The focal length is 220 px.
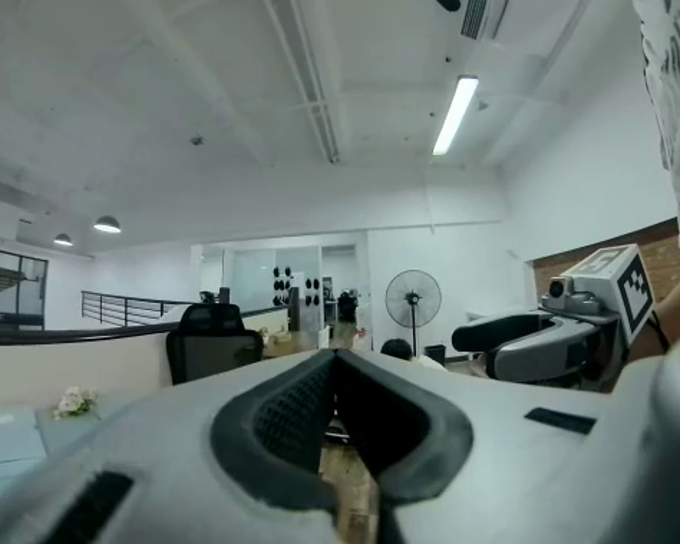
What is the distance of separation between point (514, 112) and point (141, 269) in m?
7.494

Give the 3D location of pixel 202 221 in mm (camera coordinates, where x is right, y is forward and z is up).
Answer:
(-2587, 3563, 896)

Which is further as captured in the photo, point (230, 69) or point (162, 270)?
point (162, 270)

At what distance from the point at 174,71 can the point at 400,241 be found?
151.91 inches

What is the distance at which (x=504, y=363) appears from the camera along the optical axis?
129 mm

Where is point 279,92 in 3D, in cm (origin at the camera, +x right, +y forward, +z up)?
(-74.9, 207.4, 221.2)

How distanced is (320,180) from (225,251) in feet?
10.667

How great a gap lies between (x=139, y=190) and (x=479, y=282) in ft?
22.864

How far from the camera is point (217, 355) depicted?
3.430 feet

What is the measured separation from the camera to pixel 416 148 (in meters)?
3.146

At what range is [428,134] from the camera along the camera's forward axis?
2780mm

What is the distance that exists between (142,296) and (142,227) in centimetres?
157.1

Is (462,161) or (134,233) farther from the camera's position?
(134,233)

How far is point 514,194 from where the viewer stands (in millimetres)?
2933

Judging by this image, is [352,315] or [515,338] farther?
[352,315]

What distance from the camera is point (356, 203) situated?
11.080ft

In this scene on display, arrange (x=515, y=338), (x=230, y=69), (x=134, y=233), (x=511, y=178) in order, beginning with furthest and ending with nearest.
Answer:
1. (x=134, y=233)
2. (x=511, y=178)
3. (x=230, y=69)
4. (x=515, y=338)

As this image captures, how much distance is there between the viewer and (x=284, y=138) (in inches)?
117.18

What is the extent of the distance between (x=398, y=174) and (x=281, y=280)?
3.638 metres

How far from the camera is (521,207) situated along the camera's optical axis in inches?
110.94

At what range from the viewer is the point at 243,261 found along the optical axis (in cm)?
525.4

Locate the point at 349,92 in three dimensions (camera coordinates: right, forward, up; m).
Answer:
(0.137, 2.081, 2.150)

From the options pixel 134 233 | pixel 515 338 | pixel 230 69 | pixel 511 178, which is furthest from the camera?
pixel 134 233
